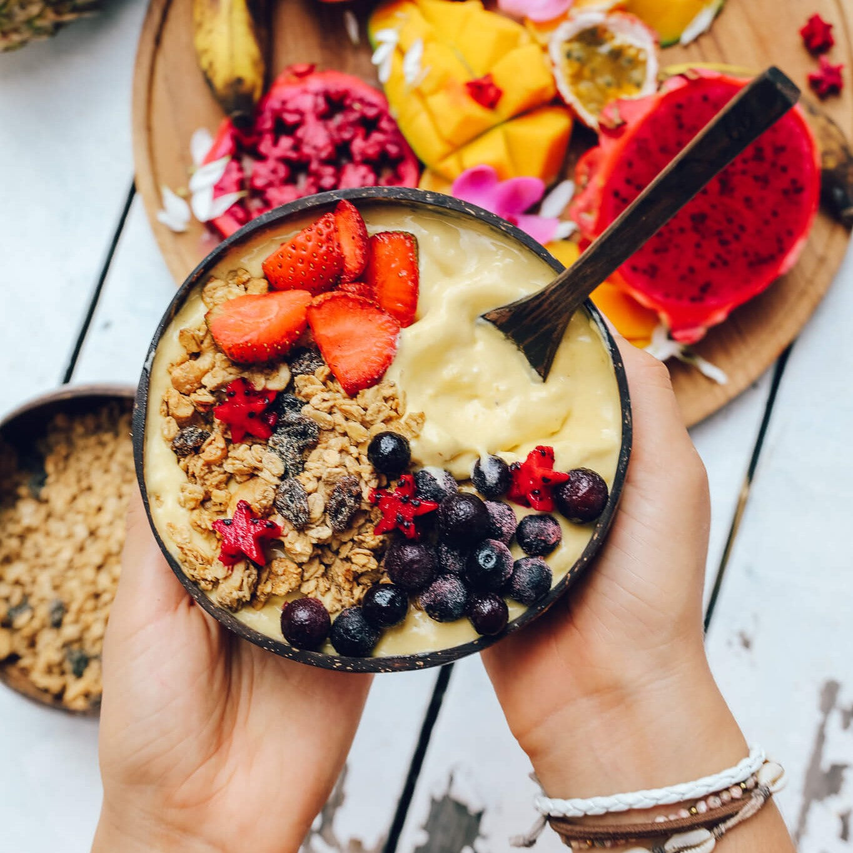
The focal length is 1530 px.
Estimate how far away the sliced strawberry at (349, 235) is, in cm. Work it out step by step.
Edge pixels: (345, 199), (354, 281)
Real size ≈ 2.3 cm
Size in pixels = √((354 - 345)² + (281 - 199)²) = 82 px
Depth = focal length · real size / size in pixels = 1530 · 2.3 / 82 = 42.9 cm
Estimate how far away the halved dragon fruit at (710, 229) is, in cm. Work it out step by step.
Edge pixels: (614, 278), (798, 109)
Real size ≈ 8.5 cm
Size in pixels = √((798 - 614)² + (278 - 109)²) = 250 px
Depth = focal length · real size / size in pixels = 1530 · 8.5 / 250 = 52.0 cm
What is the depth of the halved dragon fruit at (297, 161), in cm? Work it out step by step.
Edge pixels: (207, 225), (419, 169)
Real size ≈ 7.7 cm
Size in pixels = √((419 - 207)² + (225 - 169)²) = 219 px
Depth = focal length · real size / size in pixels = 1530 · 7.7 / 219 = 53.8 cm
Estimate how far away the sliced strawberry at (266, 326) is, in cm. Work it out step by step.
Edge pixels: (208, 328), (307, 317)
Real size ≈ 2.7 cm
Size in pixels = √((307 - 208)² + (328 - 317)²) = 100 px
Depth = focal length · real size / size in pixels = 1530 · 2.7 / 100 = 41.3 cm
